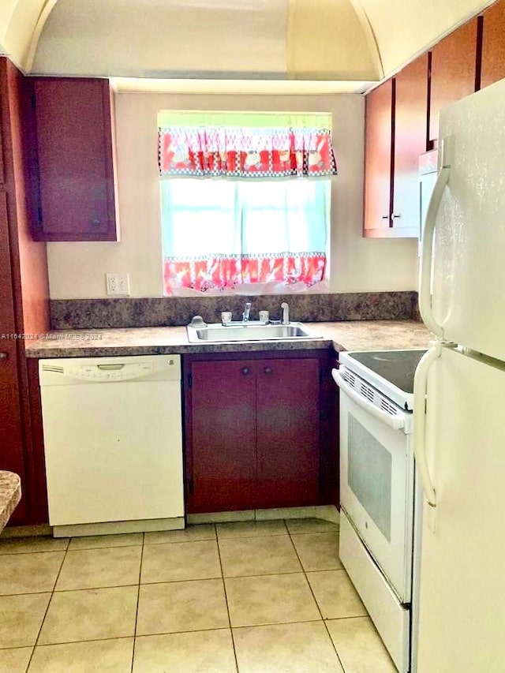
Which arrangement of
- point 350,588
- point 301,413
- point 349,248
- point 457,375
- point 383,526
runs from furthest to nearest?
point 349,248 → point 301,413 → point 350,588 → point 383,526 → point 457,375

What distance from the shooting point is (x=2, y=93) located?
7.77ft

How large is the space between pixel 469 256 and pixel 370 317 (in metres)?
2.12

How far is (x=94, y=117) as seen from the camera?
2.66 meters

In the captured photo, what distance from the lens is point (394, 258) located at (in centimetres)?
326

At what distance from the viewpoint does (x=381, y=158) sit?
286cm

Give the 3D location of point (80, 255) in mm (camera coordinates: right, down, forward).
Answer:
(-889, -421, 3031)

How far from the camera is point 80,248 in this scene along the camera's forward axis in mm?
3023

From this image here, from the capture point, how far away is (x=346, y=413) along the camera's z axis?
228 cm

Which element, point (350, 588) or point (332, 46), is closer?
point (350, 588)

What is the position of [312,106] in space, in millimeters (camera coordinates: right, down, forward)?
(316, -1206, 3062)

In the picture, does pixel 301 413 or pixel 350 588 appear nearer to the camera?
pixel 350 588

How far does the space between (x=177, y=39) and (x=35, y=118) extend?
74 centimetres

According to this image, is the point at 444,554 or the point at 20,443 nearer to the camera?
the point at 444,554

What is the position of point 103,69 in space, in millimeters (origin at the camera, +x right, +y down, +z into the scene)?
(-670, -1202, 2637)

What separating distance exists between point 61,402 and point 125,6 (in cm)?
178

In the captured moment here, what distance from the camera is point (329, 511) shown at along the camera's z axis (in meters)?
2.82

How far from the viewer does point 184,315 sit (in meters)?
3.12

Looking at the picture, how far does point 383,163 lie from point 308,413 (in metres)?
1.26

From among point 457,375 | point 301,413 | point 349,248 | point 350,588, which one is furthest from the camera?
point 349,248

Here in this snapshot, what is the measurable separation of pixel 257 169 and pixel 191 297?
2.47 feet

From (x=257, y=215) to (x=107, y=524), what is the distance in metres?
1.71

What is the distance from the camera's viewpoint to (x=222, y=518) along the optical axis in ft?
9.23
